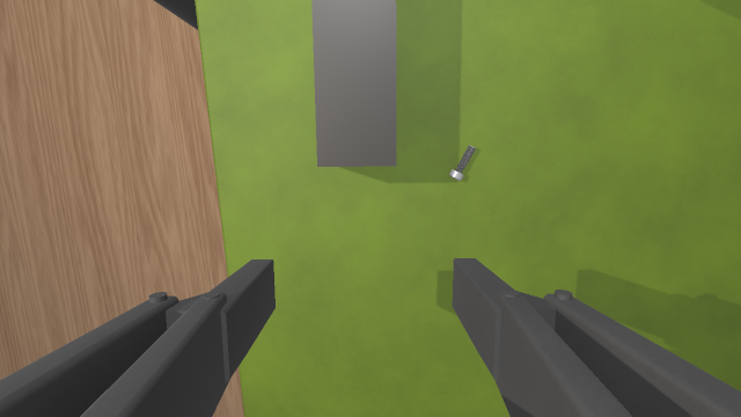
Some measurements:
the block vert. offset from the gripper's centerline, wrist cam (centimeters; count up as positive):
9.3
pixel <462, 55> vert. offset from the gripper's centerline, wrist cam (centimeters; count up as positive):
12.2
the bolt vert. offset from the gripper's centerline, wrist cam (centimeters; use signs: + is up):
4.8
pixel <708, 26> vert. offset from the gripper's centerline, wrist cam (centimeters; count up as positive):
13.9
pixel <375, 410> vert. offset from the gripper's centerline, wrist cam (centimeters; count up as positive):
-14.7
